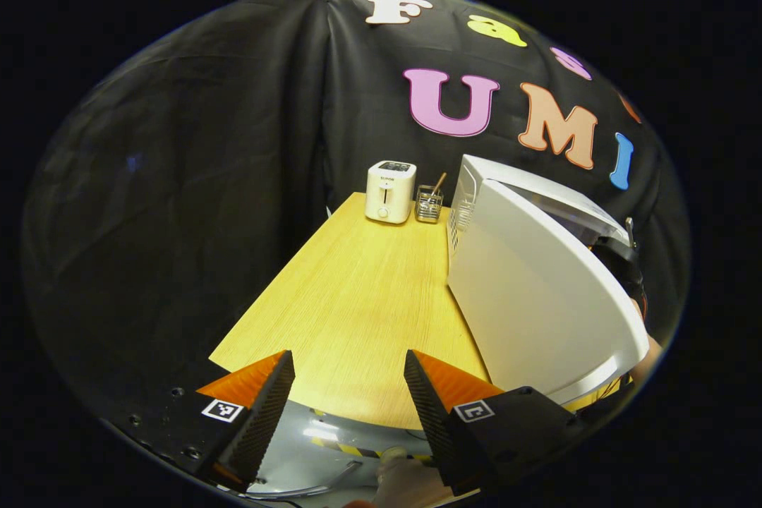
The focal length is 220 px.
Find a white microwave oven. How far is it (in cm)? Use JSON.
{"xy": [499, 183], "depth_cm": 25.9}
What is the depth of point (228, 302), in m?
0.47
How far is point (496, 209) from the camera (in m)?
0.25
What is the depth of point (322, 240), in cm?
52.7
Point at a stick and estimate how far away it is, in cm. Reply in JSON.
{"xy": [440, 182], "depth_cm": 63.9}
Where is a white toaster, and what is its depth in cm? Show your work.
Pixel: (390, 190)
Endpoints: (366, 189), (412, 194)
Apparent size = sqrt((412 - 366)^2 + (194 - 189)^2) = 46 px
Physical size: about 12.2 cm
Depth = focal length * physical size / apparent size = 220 * 12.2 / 46 = 58.3 cm
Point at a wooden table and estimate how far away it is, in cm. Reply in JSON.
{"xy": [365, 296], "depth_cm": 39.1}
